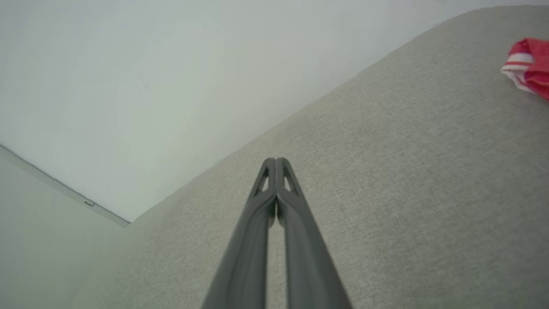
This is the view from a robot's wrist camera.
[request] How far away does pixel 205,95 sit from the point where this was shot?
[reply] Around 62.9 cm.
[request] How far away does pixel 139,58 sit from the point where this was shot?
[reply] Around 57.4 cm.
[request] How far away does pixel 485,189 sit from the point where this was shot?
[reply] Around 14.8 cm.
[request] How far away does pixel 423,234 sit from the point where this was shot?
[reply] Around 15.3 cm.
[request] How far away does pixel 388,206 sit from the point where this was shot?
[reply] Around 18.2 cm.
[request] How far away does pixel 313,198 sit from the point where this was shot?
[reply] Around 23.8 cm.
